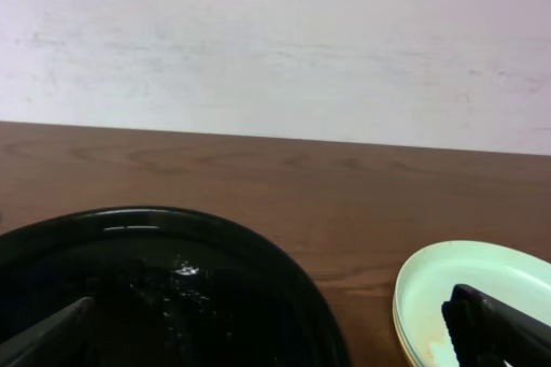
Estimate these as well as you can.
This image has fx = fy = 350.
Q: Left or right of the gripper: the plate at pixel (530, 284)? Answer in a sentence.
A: To bring the tool in line with the plate at pixel (530, 284), nudge it right.
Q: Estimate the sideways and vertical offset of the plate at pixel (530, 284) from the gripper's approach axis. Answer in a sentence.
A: To line the gripper up with the plate at pixel (530, 284) in its own frame, it should move 23.9cm to the right and 13.5cm down.
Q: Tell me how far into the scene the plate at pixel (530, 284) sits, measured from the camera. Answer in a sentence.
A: The depth at the plate at pixel (530, 284) is 31.3cm.
